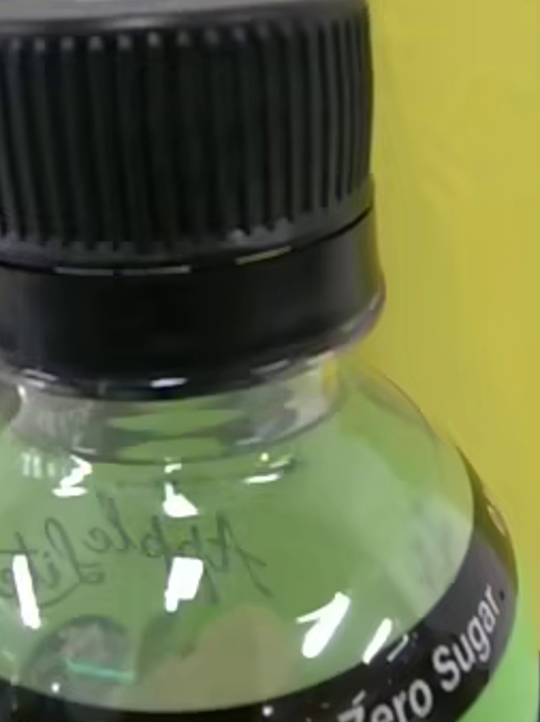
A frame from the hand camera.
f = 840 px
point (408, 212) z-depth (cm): 18.0
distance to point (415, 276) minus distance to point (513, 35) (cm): 4.3
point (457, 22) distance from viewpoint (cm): 15.0
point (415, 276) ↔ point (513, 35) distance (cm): 5.7
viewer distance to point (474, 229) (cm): 16.8
